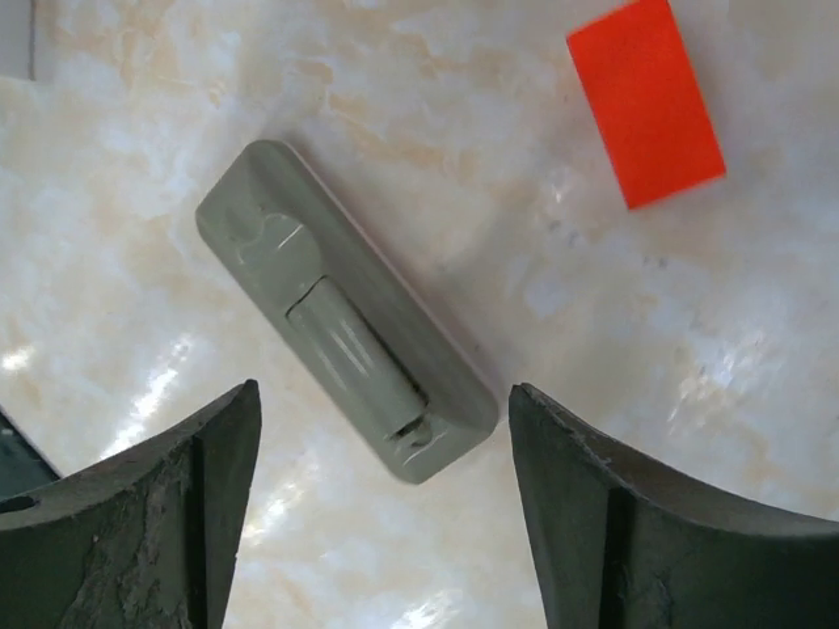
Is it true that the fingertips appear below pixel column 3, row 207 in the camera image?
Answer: yes
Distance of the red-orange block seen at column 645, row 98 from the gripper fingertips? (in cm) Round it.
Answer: about 10 cm
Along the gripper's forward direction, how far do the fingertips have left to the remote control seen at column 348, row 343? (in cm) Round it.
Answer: about 4 cm
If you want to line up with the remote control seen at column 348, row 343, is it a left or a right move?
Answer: left
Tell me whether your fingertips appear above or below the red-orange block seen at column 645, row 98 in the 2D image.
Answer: below
